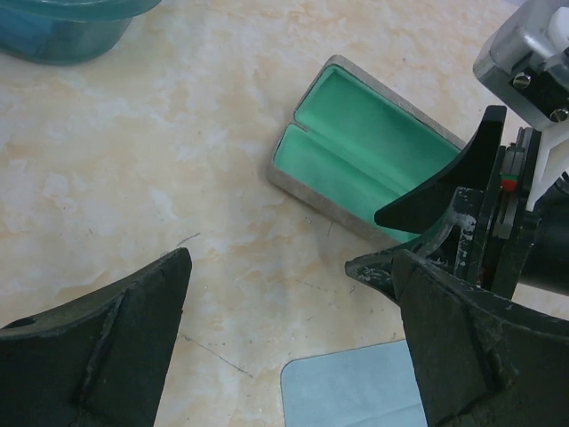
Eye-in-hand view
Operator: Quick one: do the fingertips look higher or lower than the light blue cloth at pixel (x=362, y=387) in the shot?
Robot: Higher.
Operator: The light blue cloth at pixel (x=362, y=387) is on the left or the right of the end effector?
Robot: Right.
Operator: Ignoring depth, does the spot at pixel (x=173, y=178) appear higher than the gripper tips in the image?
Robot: Yes.
